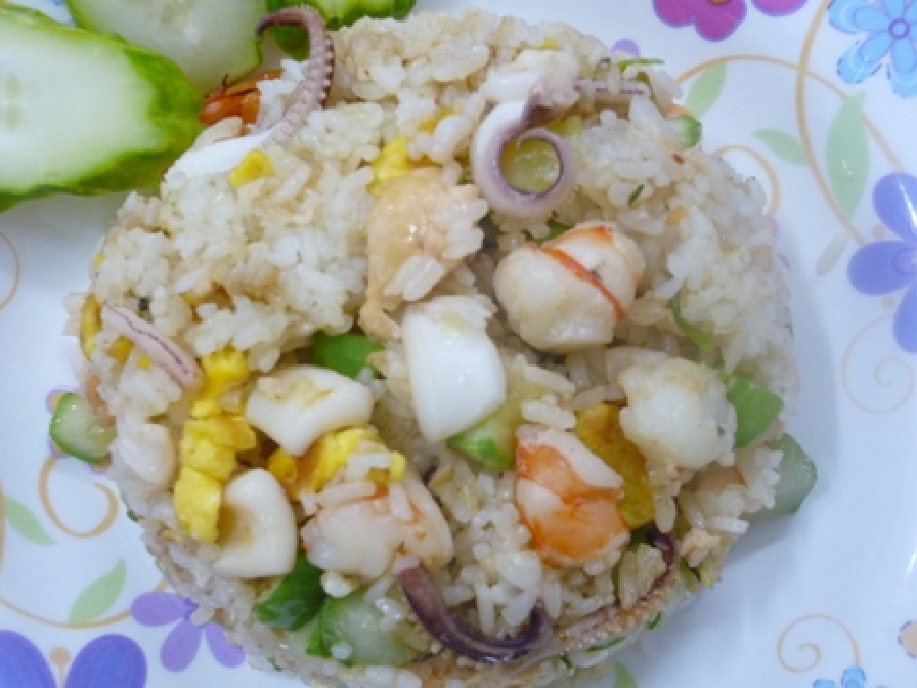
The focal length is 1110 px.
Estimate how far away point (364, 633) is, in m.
0.256
